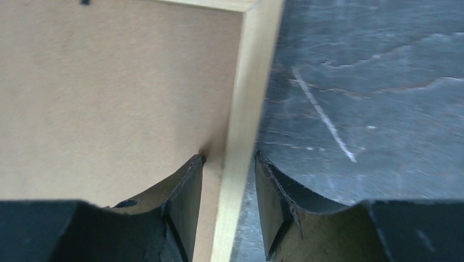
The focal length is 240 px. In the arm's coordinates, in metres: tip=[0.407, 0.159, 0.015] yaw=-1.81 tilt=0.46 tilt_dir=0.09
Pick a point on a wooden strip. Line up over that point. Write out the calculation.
Wooden strip: pixel (261, 17)
Going straight down, the gripper lands at: (228, 156)
Error right in the image ≈ 0.016 m
Error up in the image ≈ 0.080 m
Image right, in the arm's axes = (cos(yaw), sin(yaw)) = (cos(-1.81), sin(-1.81)) = (-0.237, -0.972)
Image up, in the arm's axes = (-sin(yaw), cos(yaw)) = (0.972, -0.237)
Move = error right · image right + error up · image up = 0.016 · (-0.237, -0.972) + 0.080 · (0.972, -0.237) = (0.074, -0.035) m
New position = tip + move = (0.407, 0.159) + (0.074, -0.035) = (0.481, 0.124) m
Length of the move = √(0.074² + (-0.035)²) = 0.082 m
Lined up before the move (within 0.02 m)? 0.082 ≥ 0.02, so no
